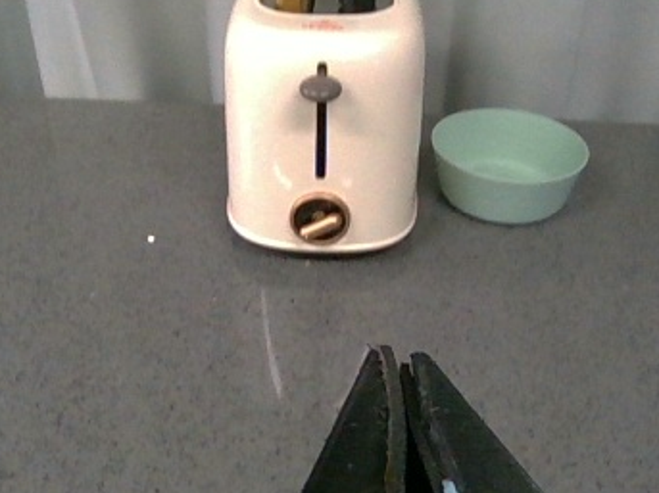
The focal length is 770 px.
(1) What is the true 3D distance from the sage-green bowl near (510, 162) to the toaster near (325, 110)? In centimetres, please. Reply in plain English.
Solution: That's roughly 24.8cm.
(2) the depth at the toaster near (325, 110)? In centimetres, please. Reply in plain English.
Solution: It's roughly 45.5cm from the lens.
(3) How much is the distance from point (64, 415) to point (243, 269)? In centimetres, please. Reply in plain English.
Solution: roughly 15.9cm
